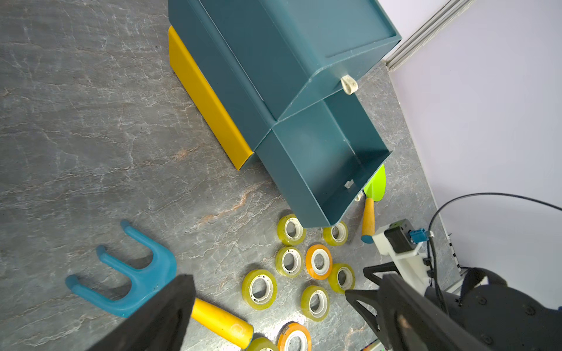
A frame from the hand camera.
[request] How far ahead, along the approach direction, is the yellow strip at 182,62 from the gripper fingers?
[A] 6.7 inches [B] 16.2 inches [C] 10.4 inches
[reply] C
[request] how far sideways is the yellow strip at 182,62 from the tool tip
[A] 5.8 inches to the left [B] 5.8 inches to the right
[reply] A
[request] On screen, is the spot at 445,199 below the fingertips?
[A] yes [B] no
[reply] B
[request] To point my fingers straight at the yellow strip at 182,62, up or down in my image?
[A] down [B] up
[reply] B
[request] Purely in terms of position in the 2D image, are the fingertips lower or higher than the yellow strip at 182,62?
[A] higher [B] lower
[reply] B
